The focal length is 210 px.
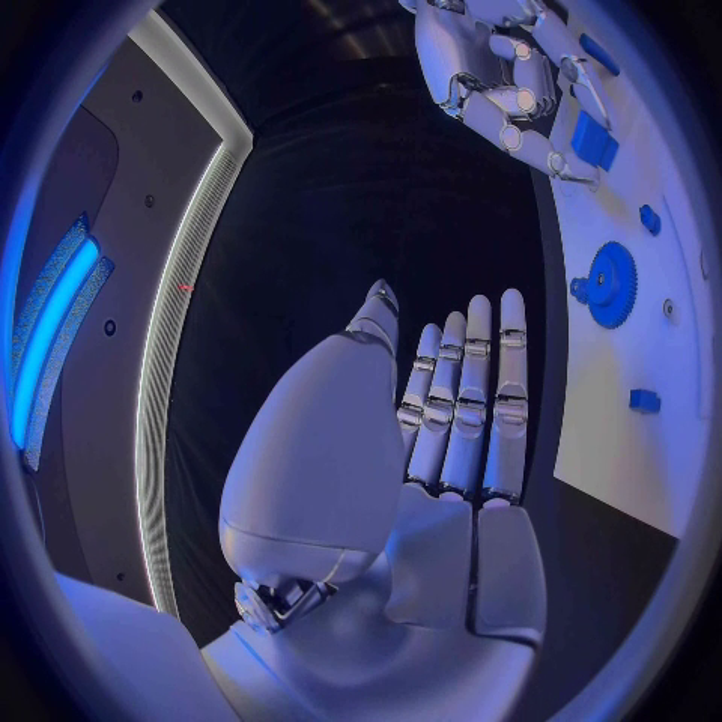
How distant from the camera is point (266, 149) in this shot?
1.087 m

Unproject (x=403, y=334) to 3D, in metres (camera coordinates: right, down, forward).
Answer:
(0.111, -0.061, 0.565)

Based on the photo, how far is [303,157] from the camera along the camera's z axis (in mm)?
895

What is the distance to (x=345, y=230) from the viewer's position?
27.21 inches

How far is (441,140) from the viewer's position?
2.055ft

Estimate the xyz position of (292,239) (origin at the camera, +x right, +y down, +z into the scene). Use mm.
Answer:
(-303, -413, 775)

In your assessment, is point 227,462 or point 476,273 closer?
point 476,273

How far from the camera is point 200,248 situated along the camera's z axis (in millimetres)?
1035

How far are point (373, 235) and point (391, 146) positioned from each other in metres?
0.427

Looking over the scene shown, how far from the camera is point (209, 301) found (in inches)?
36.21

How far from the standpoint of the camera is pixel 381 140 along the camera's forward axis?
733mm

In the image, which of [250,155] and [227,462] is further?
[250,155]

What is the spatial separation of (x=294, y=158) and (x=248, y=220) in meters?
0.392

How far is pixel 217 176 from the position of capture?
3.406 ft

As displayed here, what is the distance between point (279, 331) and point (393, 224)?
0.507 metres

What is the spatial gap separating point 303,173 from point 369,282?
70.1 centimetres

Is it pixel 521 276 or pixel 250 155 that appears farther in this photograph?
pixel 250 155

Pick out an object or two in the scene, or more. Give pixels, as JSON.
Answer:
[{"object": "gear", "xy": [611, 282]}]
